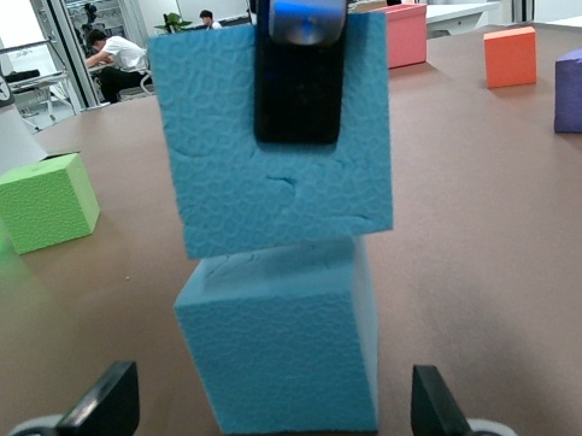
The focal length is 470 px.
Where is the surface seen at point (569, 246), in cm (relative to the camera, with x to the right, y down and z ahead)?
(14.6, 1.5, 23.8)

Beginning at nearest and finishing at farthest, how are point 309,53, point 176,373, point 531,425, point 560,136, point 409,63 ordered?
point 309,53 → point 531,425 → point 176,373 → point 560,136 → point 409,63

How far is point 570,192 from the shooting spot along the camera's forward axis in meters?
0.290

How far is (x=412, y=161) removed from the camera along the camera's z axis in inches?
15.77

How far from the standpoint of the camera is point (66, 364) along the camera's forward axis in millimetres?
242

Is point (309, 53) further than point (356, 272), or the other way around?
point (356, 272)

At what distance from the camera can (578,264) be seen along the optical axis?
8.78 inches

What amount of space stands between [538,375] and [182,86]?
6.27 inches

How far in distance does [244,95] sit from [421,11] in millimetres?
831

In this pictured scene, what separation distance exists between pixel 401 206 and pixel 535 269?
0.112 m

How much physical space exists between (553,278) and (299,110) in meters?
0.164

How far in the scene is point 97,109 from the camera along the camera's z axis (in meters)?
1.264

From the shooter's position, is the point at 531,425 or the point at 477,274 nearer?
the point at 531,425

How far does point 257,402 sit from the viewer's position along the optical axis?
16.8 centimetres

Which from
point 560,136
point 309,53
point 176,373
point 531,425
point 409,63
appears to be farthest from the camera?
point 409,63

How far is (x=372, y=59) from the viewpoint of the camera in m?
0.128

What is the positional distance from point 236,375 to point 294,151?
8.2cm

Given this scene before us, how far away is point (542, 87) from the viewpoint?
0.539 metres

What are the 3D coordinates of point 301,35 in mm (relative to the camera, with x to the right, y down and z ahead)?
(3, -46, 117)

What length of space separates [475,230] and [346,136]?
0.173 metres

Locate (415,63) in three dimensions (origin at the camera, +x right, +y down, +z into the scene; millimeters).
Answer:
(239, -298, 878)

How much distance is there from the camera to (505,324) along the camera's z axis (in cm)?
19.7
